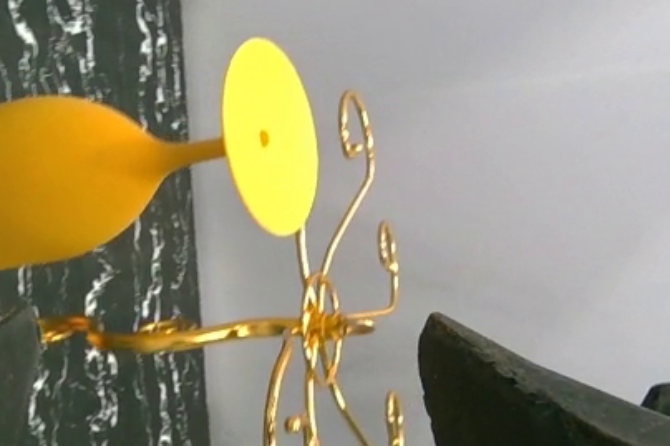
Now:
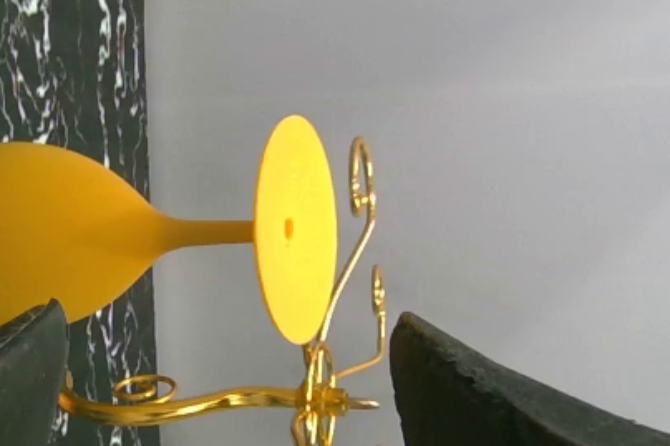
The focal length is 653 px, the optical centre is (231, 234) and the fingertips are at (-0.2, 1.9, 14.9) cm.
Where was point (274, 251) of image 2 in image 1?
[246, 149]
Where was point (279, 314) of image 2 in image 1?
[254, 203]
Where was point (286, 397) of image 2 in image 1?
[288, 325]
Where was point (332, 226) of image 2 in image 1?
[311, 139]
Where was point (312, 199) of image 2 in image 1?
[287, 114]
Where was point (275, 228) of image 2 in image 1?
[248, 136]
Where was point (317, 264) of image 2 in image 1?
[296, 176]
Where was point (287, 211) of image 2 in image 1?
[261, 123]
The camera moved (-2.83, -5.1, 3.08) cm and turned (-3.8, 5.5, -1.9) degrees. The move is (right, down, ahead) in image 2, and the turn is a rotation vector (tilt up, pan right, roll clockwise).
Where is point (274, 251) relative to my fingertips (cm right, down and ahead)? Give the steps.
Same point in image 1: (246, 149)
Lens distortion: small
Corrected for the turn = (246, 149) rotated by (3.8, -5.5, 1.9) degrees = (187, 104)
Disparity in y = 104 - 251 = -147 px
Pixels from centre = 104 - 234 = -130 px
Depth = (focal length * move down - pixels from centre * move ahead) / disparity = (653 * (-5.1) - (-130) * 3.08) / (-147) = (-3330.3 - (-400.4)) / (-147) = -2929.9 / (-147) = 19.9 cm
Right of the camera = (x - centre x) * depth / focal length = (274 - 231) * 19.9 / 653 = 1.3 cm
Down from the camera = (y - centre y) * depth / focal length = (251 - 234) * 19.9 / 653 = 0.5 cm
Offset = (right, down, depth) - fingertips = (1.3, 0.5, 19.9) - (-0.2, 1.9, 14.9) = (1.5, -1.4, 5.0) cm
Between the fingers? no
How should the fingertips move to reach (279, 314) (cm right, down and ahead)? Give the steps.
Same point in image 1: (254, 203)
Lens distortion: small
Corrected for the turn = (254, 203) rotated by (3.8, -5.5, 1.9) degrees = (193, 159)
Disparity in y = 159 - 314 = -155 px
Pixels from centre = 159 - 234 = -75 px
Depth = (focal length * move down - pixels from centre * move ahead) / disparity = (653 * (-5.1) - (-75) * 3.08) / (-155) = (-3330.3 - (-231)) / (-155) = -3099.3 / (-155) = 20.0 cm
Right of the camera = (x - centre x) * depth / focal length = (279 - 231) * 20.0 / 653 = 1.5 cm
Down from the camera = (y - centre y) * depth / focal length = (314 - 234) * 20.0 / 653 = 2.5 cm
Offset = (right, down, depth) - fingertips = (1.5, 2.5, 20.0) - (-0.2, 1.9, 14.9) = (1.7, 0.6, 5.1) cm
Between the fingers? no
